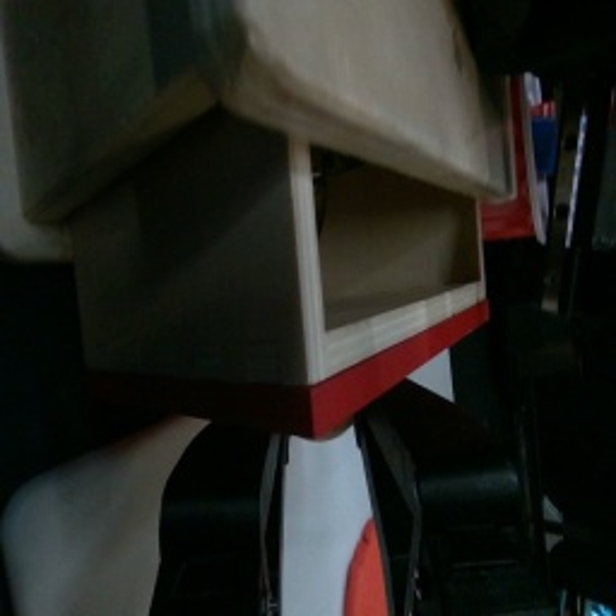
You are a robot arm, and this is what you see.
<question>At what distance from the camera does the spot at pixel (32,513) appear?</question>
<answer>That's 103 mm.</answer>
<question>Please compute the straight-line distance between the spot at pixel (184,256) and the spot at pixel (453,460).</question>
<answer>Approximately 63 mm.</answer>
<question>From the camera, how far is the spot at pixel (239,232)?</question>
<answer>68 mm, roughly.</answer>
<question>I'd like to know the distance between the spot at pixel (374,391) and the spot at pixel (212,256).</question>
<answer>They're about 39 mm apart.</answer>
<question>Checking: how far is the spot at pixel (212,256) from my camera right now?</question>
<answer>The camera is 73 mm from the spot at pixel (212,256).</answer>
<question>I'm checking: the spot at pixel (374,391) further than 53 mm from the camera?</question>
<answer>Yes.</answer>
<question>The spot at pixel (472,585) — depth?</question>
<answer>I'd say 65 mm.</answer>
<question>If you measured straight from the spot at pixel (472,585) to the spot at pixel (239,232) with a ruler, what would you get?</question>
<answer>Looks like 63 mm.</answer>
